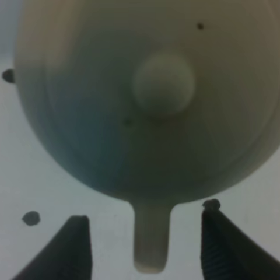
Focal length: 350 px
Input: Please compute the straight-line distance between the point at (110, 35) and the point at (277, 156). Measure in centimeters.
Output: About 8.8cm.
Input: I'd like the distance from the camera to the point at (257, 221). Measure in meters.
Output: Looks like 0.165m.
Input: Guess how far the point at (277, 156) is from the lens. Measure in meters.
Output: Around 0.155m.
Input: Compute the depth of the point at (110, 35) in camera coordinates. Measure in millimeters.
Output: 143mm.
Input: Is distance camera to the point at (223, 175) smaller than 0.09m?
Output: no
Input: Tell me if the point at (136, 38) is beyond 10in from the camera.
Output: no
